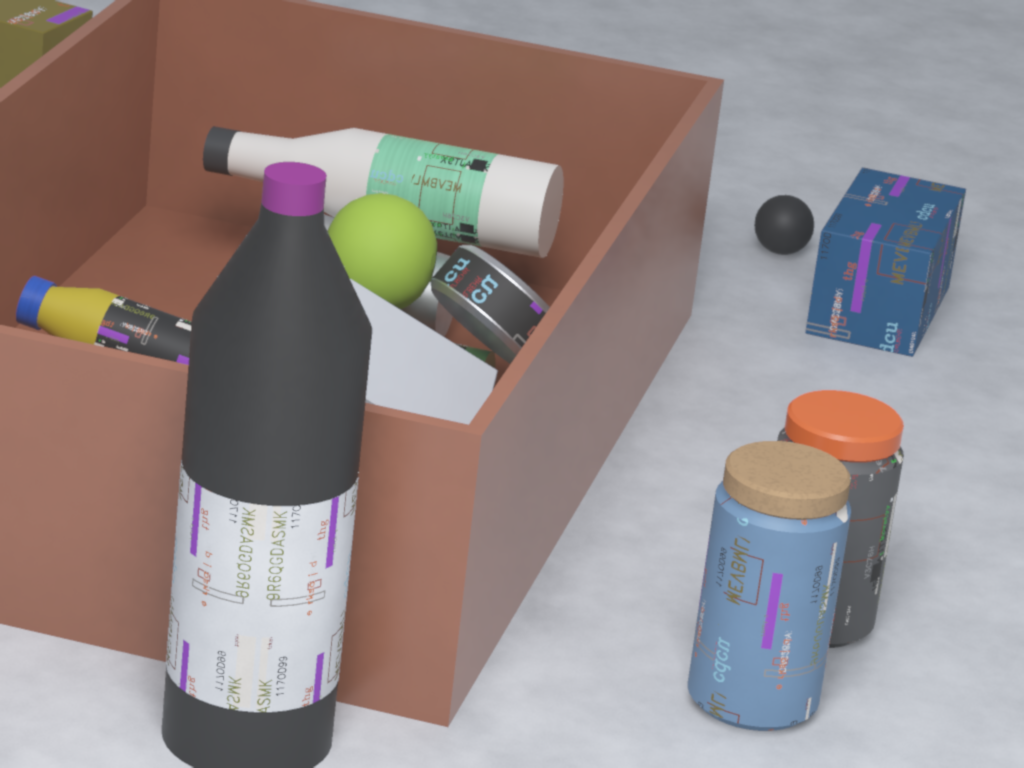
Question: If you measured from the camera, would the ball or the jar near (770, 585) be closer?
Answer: jar

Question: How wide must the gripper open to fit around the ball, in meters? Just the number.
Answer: 0.04

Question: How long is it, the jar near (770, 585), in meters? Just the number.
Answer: 0.15

